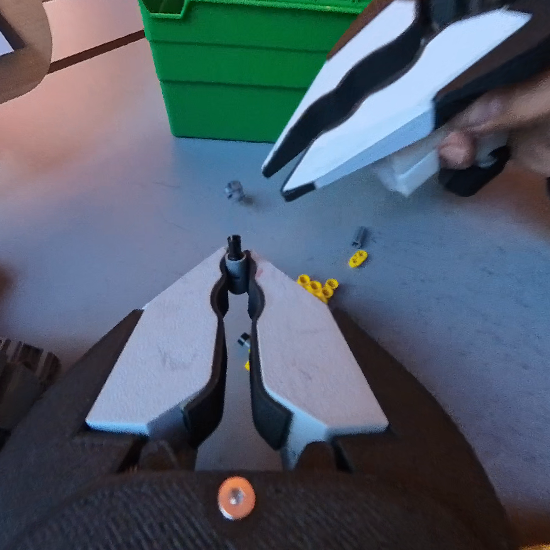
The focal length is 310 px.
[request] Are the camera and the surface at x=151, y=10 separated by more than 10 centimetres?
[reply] Yes
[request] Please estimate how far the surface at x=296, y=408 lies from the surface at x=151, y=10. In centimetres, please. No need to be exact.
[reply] About 28 centimetres
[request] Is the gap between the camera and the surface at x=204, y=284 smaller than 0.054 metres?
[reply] No
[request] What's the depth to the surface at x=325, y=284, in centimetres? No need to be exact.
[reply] About 21 centimetres
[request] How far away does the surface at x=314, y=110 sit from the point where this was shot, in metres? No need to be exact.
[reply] About 0.15 metres
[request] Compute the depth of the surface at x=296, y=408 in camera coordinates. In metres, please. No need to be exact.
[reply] About 0.07 metres
